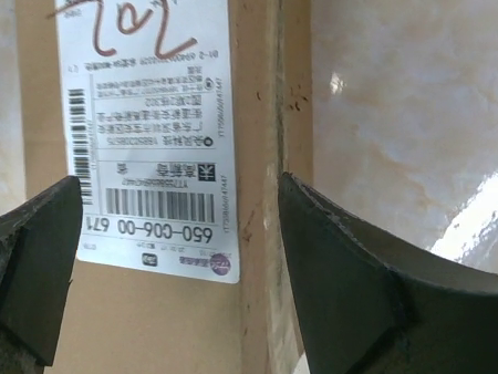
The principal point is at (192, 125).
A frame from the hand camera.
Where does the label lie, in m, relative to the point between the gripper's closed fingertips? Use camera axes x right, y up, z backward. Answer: -0.015, 0.061, -0.014
